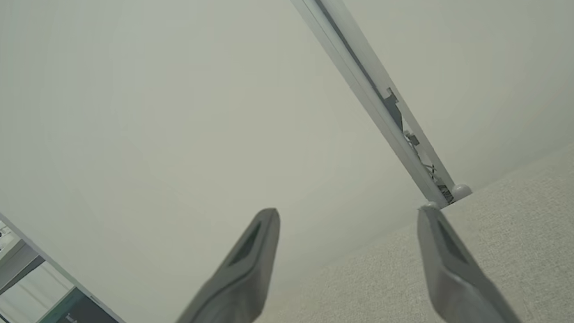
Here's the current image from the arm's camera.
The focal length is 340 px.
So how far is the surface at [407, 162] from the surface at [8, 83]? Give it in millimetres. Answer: 905 mm
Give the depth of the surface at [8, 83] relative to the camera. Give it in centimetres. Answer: 87.1 cm
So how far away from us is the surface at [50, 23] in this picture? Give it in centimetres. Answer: 78.6 cm
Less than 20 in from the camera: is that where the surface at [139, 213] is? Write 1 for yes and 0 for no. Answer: 0
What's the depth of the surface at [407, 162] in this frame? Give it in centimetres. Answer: 71.2 cm
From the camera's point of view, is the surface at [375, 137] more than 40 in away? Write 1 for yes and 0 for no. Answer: 0
